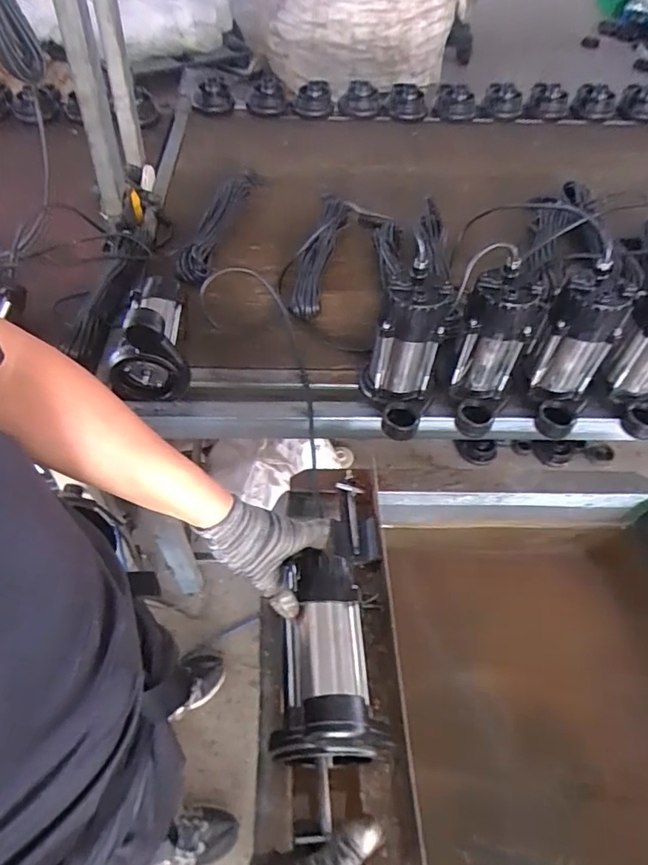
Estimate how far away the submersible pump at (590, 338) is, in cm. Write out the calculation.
Opposite edges: (616, 262), (535, 424)
Actual size ≈ 26.5 cm
Apparent size = sqrt((616 - 535)^2 + (424 - 262)^2) = 181 px
Focal length ≈ 530 px
Distance = focal length * actual size / apparent size = 530 * 26.5 / 181 = 77.6 cm
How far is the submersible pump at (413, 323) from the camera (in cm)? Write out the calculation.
Opposite edges: (431, 258), (382, 431)
Actual size ≈ 26.3 cm
Apparent size = sqrt((431 - 382)^2 + (431 - 258)^2) = 180 px
Distance = focal length * actual size / apparent size = 530 * 26.3 / 180 = 77.4 cm
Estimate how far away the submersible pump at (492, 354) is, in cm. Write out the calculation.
Opposite edges: (539, 279), (462, 437)
Actual size ≈ 25.3 cm
Apparent size = sqrt((539 - 462)^2 + (437 - 279)^2) = 176 px
Distance = focal length * actual size / apparent size = 530 * 25.3 / 176 = 76.2 cm
